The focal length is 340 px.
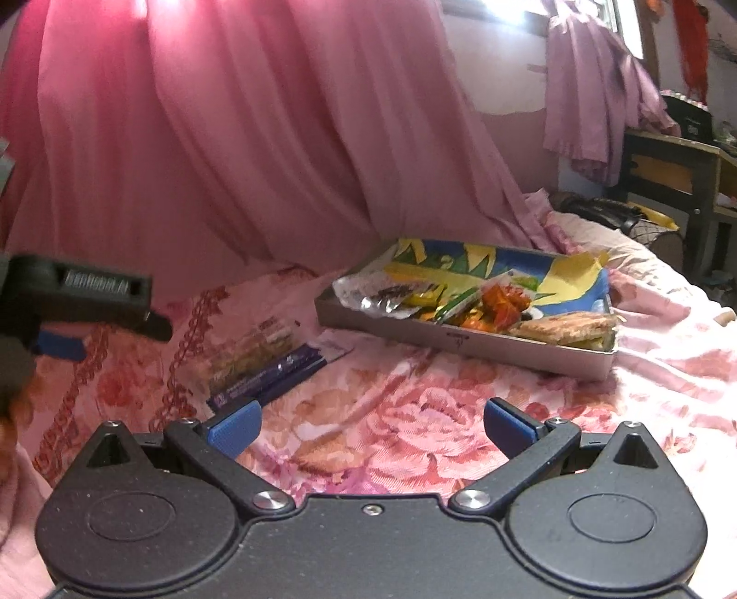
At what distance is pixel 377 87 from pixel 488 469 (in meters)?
0.633

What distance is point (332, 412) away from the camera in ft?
0.991

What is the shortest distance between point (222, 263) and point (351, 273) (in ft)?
0.830

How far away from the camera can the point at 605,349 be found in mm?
295

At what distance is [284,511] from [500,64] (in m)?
0.884

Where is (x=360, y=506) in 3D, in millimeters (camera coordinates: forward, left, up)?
(56, 2, -34)

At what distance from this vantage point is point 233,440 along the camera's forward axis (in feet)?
0.336

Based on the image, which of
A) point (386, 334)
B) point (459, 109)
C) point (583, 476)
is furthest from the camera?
point (459, 109)

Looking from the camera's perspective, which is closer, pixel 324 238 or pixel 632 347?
pixel 632 347

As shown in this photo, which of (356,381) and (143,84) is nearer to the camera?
(356,381)

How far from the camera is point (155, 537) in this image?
0.128ft

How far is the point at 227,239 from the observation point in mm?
601

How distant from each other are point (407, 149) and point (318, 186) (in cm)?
18.8

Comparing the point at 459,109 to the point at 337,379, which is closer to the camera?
the point at 337,379

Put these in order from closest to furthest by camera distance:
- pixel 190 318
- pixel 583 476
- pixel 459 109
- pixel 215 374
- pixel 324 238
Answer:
pixel 583 476, pixel 215 374, pixel 190 318, pixel 459 109, pixel 324 238

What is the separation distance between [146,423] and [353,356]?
0.232m

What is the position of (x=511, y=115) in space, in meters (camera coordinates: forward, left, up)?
(0.663, -0.329, 0.476)

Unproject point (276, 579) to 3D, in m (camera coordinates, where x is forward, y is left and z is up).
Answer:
(0.038, 0.014, -0.038)

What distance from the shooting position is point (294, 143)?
55.0cm

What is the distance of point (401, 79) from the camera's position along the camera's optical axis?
551mm

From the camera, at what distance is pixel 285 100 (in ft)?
1.708

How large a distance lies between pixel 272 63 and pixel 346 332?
0.511 meters

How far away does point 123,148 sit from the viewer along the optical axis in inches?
17.74
